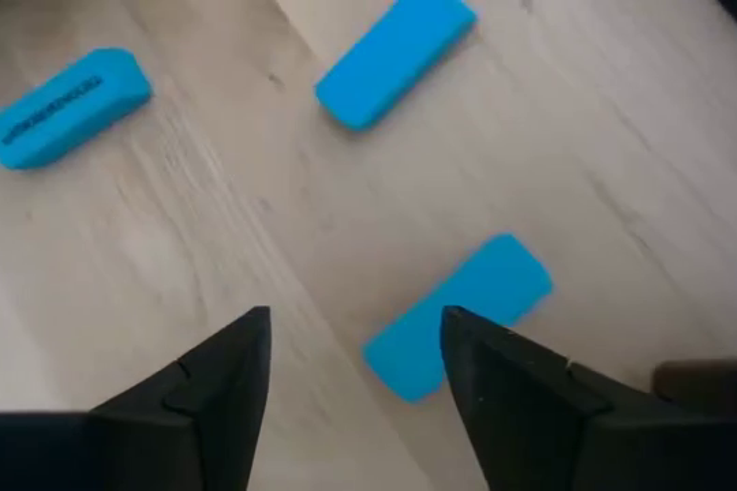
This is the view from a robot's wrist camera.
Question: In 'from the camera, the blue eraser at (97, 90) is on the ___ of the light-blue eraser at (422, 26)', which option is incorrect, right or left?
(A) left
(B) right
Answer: (B)

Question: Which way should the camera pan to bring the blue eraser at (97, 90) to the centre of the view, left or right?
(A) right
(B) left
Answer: (B)

